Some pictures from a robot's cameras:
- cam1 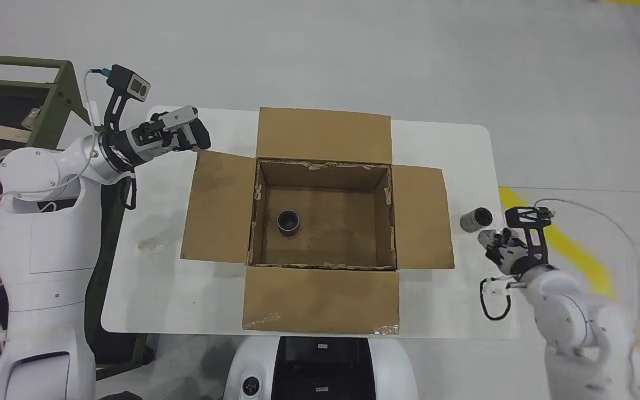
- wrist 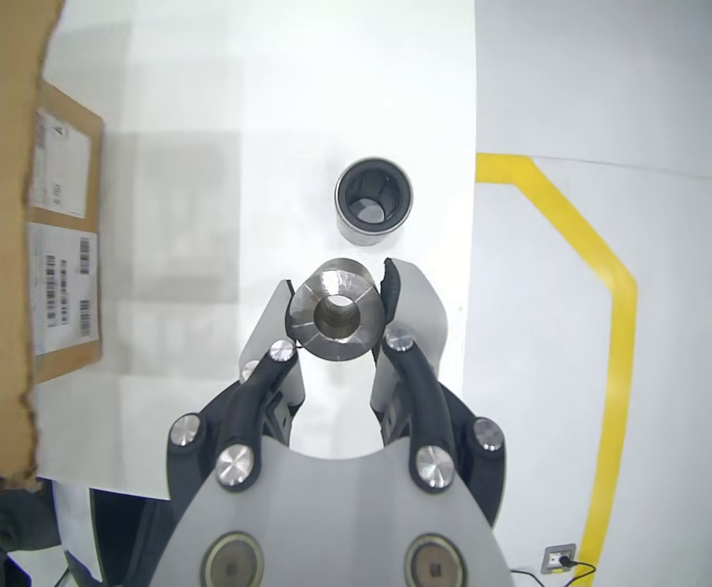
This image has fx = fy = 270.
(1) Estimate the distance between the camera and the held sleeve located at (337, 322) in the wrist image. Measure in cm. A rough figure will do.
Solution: about 10cm
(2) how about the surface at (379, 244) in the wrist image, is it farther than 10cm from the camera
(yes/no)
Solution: yes
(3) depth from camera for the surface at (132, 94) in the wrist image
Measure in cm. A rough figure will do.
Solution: about 24cm
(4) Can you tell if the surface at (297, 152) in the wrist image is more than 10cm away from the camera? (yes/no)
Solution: yes
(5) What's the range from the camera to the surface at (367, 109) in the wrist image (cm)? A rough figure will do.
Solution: about 24cm
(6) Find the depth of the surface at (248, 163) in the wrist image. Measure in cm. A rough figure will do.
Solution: about 24cm
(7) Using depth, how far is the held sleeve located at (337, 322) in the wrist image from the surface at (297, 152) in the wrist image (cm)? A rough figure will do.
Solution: about 20cm
